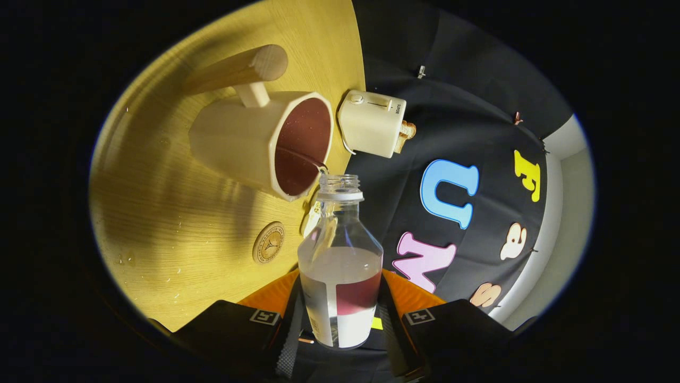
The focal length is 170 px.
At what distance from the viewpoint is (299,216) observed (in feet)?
1.106

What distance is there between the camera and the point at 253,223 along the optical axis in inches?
8.32

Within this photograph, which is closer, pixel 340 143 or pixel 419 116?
pixel 340 143

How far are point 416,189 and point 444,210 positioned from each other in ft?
0.565

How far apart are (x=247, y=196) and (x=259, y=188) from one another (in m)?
0.114

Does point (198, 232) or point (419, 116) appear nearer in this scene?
point (198, 232)

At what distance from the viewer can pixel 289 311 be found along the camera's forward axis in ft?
0.246

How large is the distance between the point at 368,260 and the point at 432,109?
1007 mm

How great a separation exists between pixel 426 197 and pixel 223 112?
2.499 ft

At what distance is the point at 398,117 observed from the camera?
0.354 meters

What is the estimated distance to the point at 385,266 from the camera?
682 millimetres

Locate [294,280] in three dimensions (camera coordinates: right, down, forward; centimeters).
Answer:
(-3.8, 7.2, 11.5)

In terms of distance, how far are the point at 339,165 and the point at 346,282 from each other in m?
0.514

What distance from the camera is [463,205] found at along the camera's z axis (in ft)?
2.206

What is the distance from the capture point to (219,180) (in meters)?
0.148

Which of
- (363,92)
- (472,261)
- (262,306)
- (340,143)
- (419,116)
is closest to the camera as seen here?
(262,306)

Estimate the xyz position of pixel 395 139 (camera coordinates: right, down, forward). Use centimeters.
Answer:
(13.0, -17.4, 40.9)

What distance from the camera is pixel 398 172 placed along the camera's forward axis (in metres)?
0.733

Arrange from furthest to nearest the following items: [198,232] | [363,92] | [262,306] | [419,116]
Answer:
[419,116] → [363,92] → [198,232] → [262,306]

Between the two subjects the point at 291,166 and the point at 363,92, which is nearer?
the point at 291,166

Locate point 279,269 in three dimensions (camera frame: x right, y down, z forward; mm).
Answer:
(-131, 165, 308)

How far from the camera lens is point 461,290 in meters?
0.612

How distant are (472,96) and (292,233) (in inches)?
48.61
